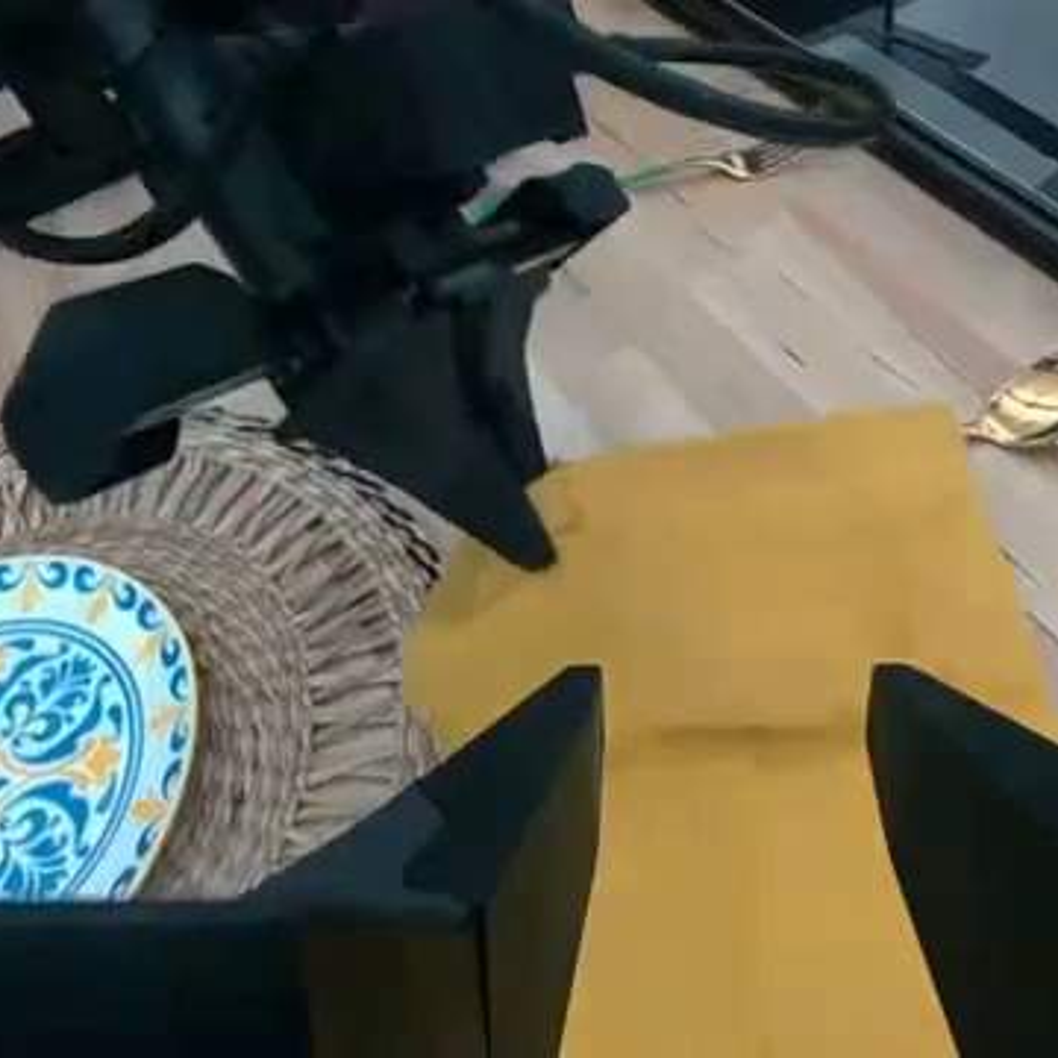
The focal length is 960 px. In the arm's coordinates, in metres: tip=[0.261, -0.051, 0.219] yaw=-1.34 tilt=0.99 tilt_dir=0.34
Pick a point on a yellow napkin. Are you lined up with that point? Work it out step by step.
Yellow napkin: at (777, 553)
Going straight down, the gripper lands at: (789, 1022)
Offset right in the picture: about 0.009 m
Offset up in the picture: about 0.171 m
Picture right, in the arm's axes = (cos(yaw), sin(yaw)) = (cos(-1.34), sin(-1.34)) = (0.229, -0.973)
Picture up, in the arm's axes = (-sin(yaw), cos(yaw)) = (0.973, 0.229)
Move = offset right * picture right + offset up * picture up = 0.009 * (0.229, -0.973) + 0.171 * (0.973, 0.229) = (0.168, 0.030) m
Goal = tip + move = (0.261, -0.051) + (0.168, 0.030) = (0.429, -0.021) m
Length of the move = sqrt(0.168^2 + 0.030^2) = 0.171 m
Lined up (within 0.02 m)? 0.171 >= 0.02, so no
